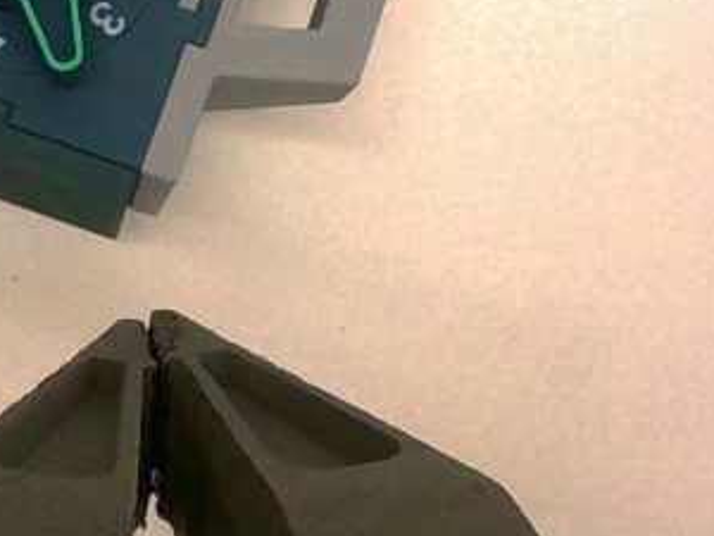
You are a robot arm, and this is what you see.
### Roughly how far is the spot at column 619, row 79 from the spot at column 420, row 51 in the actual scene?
Roughly 0.070 m.

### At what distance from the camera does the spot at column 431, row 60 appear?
That's 0.368 m.

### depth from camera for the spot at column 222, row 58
That's 0.264 m.

